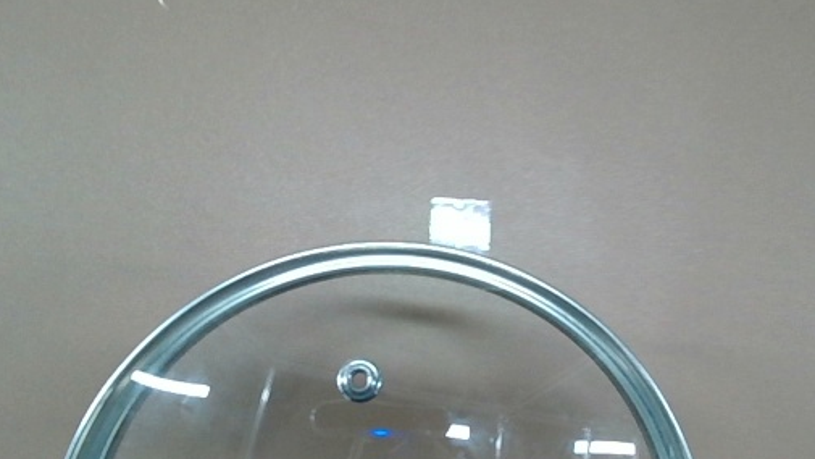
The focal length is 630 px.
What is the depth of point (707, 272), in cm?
26.6
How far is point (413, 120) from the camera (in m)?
0.264
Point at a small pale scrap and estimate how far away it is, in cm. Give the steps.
Pixel: (459, 222)
Endpoints: (429, 222), (489, 226)
Size in the image = sqrt((489 - 429)^2 + (226 - 222)^2) = 60 px
Physical size ≈ 2.5 cm
Depth = focal length * physical size / size in the image = 630 * 2.5 / 60 = 26.2 cm
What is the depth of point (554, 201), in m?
0.264
